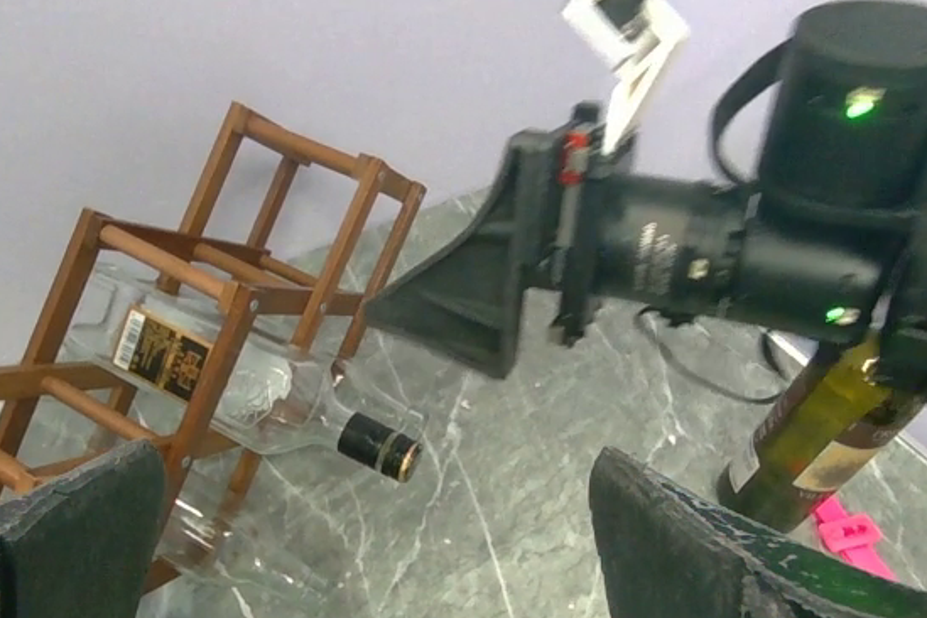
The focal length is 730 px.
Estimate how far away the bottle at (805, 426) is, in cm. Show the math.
True size: about 7.4 cm
Edge pixels: (778, 399), (853, 474)
Size in pixels = sqrt((853 - 778)^2 + (474 - 399)^2) = 106 px
Distance = focal length * true size / size in pixels = 730 * 7.4 / 106 = 51.0 cm
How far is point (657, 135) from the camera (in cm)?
87.1
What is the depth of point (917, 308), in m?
0.258
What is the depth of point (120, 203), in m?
0.635
